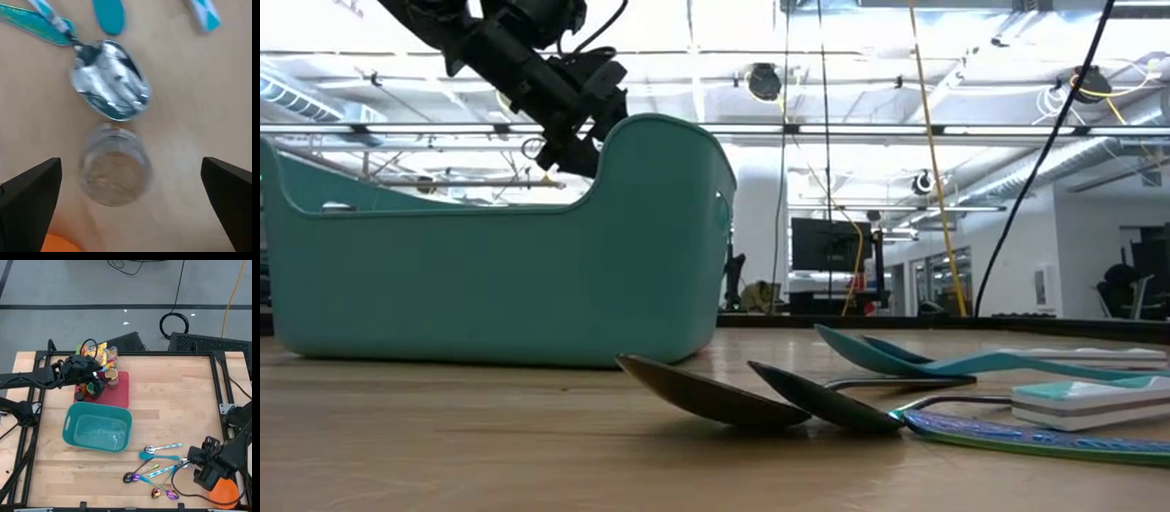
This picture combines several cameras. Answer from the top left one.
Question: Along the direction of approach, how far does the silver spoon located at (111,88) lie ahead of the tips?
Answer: Approximately 3.9 centimetres.

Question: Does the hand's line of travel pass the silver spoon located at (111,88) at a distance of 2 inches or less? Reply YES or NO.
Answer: YES.

